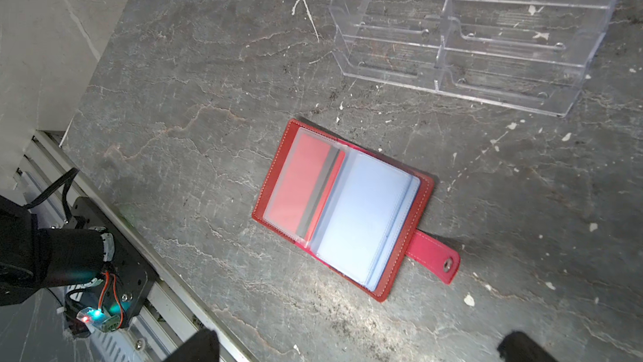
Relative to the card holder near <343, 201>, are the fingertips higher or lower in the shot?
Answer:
In the shot, the fingertips appear lower than the card holder near <343, 201>.
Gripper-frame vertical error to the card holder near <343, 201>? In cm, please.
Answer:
The up/down move of the end effector in its own frame that lines it up with the card holder near <343, 201> is 5.0 centimetres down.
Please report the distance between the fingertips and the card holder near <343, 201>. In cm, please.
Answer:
Distance from the claw tips to the card holder near <343, 201> is estimated at 17.3 centimetres.
